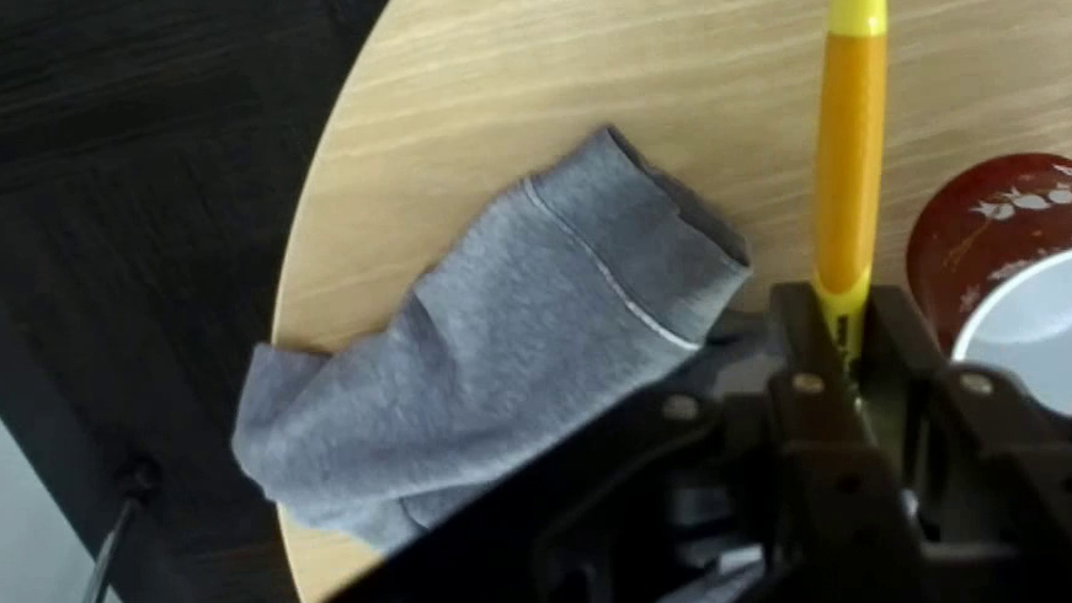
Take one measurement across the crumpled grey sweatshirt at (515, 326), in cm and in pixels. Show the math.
Real size ~ 22.5 cm
Opposite edges: (263, 490), (705, 204)
Apparent size = sqrt((705 - 263)**2 + (490 - 204)**2) = 526 px
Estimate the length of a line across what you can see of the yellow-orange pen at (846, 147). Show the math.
Real size ~ 1.1 cm
Opposite edges: (816, 146), (881, 150)
Apparent size = sqrt((881 - 816)**2 + (150 - 146)**2) = 65 px
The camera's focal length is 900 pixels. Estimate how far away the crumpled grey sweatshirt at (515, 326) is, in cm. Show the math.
Depth = focal length * real size / apparent size = 900 * 22.5 / 526 = 38.5 cm
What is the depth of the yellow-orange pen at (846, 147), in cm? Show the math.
Depth = focal length * real size / apparent size = 900 * 1.1 / 65 = 15.2 cm
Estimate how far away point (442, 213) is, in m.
0.387
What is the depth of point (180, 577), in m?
1.435
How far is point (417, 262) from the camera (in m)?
0.397
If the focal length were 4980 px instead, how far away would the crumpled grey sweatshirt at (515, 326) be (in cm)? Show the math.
Depth = focal length * real size / apparent size = 4980 * 22.5 / 526 = 213.0 cm
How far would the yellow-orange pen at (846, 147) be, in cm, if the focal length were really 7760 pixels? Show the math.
Depth = focal length * real size / apparent size = 7760 * 1.1 / 65 = 131.3 cm
